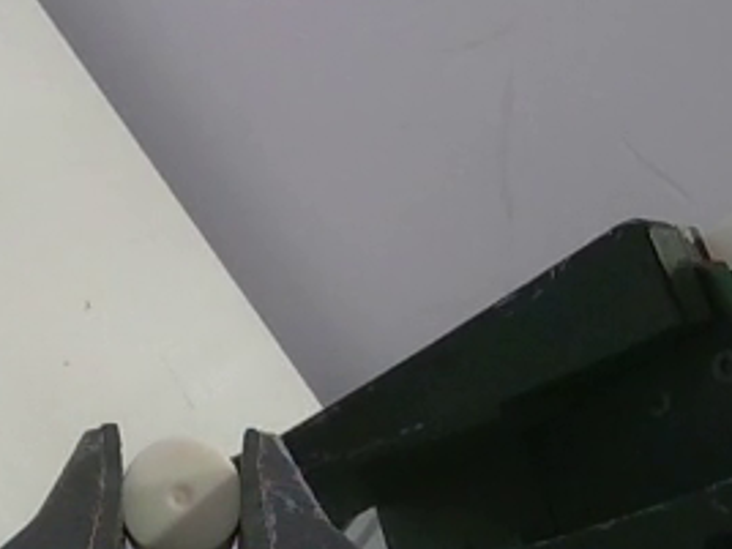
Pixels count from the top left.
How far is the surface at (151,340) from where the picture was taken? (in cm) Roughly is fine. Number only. 75
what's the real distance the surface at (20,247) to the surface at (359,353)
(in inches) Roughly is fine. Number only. 13
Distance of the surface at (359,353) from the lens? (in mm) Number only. 905
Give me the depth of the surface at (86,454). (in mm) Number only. 129
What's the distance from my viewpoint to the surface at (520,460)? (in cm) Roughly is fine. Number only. 22
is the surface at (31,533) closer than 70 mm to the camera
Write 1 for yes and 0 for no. 0
